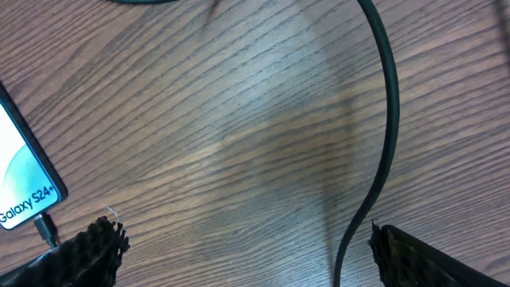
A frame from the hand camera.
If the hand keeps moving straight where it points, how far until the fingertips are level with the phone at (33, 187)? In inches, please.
4.6 in.
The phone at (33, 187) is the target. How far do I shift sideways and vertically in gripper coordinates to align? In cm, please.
19.6 cm left / 6.0 cm down.
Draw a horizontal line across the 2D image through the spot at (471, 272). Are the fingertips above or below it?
Above.
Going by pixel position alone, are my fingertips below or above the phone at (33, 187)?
Below.
